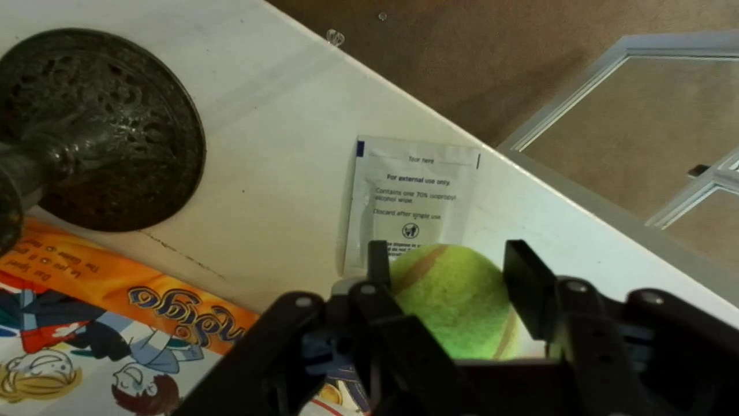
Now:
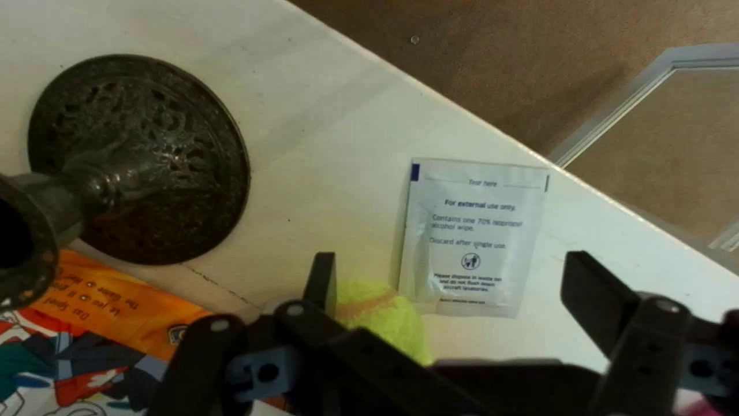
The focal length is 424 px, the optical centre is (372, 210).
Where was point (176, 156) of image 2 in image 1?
[133, 128]
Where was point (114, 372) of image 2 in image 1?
[77, 325]
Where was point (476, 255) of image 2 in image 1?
[415, 225]
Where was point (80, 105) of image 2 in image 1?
[37, 77]
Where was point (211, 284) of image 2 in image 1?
[169, 250]
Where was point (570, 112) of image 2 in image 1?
[531, 95]
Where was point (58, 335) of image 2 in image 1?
[21, 292]
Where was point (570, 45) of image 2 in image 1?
[533, 28]
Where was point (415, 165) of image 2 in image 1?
[360, 142]
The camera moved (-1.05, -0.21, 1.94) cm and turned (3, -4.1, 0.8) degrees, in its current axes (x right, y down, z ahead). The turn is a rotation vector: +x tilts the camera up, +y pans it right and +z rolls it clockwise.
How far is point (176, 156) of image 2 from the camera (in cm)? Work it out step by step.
Same point in image 1: (133, 128)
Lens distortion: small
Corrected for the turn = (133, 128) rotated by (-3, 4.1, -0.8) degrees = (172, 156)
Shift in x = 172 - 176 = -4 px, too small to triangulate
Depth by eye ≈ 17.4 cm
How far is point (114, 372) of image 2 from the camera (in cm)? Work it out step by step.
Same point in image 1: (77, 325)
Lens distortion: small
Corrected for the turn = (77, 325) rotated by (-3, 4.1, -0.8) degrees = (118, 347)
Shift in y = 347 - 372 = -25 px
Pixels from centre = 347 - 210 = 137 px
Depth = (focal length × move down - pixels from centre × move ahead) / shift = (424 × (-0.21) - 137 × 1.94) / (-25) = (-89.04 - 265.78) / (-25) = -354.82 / (-25) = 14.2 cm
